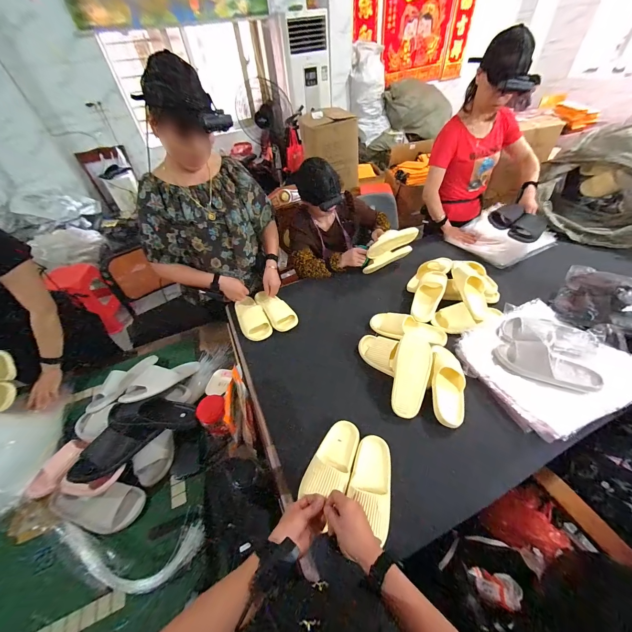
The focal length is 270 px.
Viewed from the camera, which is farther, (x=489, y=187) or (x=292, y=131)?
(x=292, y=131)

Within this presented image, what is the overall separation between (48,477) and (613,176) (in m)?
2.41

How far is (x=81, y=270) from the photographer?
1705 mm

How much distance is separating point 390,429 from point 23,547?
38.15 inches

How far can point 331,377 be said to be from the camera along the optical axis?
90.1cm

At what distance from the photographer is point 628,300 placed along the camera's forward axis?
838 millimetres

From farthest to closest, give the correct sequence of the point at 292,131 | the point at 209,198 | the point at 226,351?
the point at 292,131
the point at 226,351
the point at 209,198

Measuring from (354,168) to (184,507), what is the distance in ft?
8.05

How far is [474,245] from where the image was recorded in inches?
50.37

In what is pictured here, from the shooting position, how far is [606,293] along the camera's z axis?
0.87m

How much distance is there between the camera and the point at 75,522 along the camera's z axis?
668mm

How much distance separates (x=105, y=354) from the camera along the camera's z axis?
999 mm

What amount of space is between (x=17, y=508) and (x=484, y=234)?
1970 millimetres

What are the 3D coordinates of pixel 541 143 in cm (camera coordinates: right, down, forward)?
(150.3, -115.2, 178.6)

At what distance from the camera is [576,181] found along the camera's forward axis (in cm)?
136.7

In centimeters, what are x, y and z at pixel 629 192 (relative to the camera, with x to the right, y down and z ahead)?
(142.0, -55.7, 121.2)

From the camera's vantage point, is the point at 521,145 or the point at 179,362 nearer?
the point at 179,362

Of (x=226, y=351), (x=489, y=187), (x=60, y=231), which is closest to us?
(x=226, y=351)

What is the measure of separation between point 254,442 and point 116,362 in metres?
0.67

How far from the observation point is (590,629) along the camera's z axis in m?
0.55

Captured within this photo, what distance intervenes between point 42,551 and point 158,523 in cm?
25.5

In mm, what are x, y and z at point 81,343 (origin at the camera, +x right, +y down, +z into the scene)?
(-817, 94, 935)

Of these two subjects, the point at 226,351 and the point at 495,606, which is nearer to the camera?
the point at 495,606
